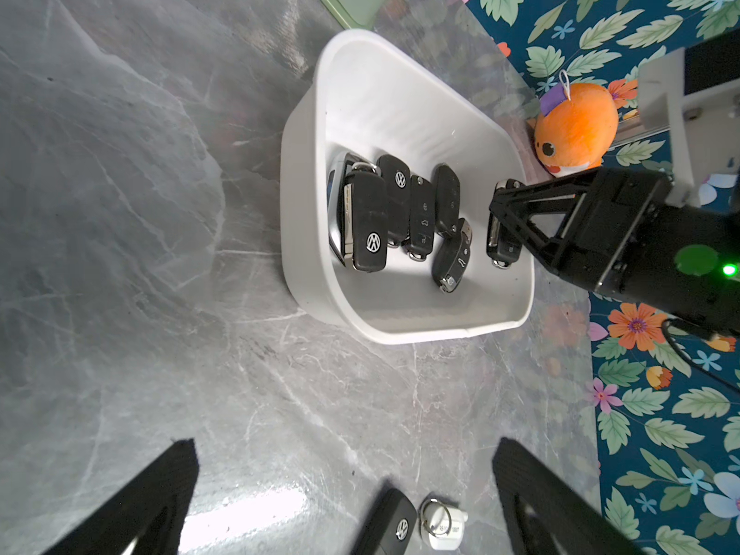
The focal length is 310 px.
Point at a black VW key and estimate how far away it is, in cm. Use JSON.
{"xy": [364, 232], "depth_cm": 20.9}
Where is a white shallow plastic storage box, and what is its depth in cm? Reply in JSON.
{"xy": [377, 107], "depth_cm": 22.4}
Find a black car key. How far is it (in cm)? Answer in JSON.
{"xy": [454, 255], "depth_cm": 28.7}
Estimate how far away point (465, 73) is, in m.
0.377
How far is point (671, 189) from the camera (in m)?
0.156
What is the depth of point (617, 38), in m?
0.461
